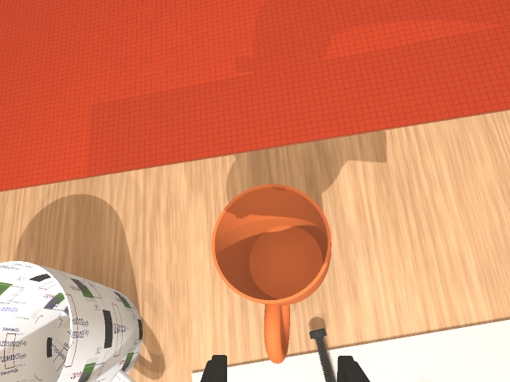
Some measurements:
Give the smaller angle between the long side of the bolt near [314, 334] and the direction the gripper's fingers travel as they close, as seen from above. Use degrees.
77°.
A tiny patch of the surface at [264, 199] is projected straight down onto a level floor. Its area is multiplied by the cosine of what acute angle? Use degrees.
89°.
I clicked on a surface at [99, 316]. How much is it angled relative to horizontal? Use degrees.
87°.
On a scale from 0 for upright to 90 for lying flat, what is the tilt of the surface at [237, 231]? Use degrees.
3°.
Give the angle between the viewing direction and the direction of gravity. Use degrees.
22°.
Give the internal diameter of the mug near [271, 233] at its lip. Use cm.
6.9 cm.
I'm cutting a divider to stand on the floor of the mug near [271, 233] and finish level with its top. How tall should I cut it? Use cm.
8.0 cm.
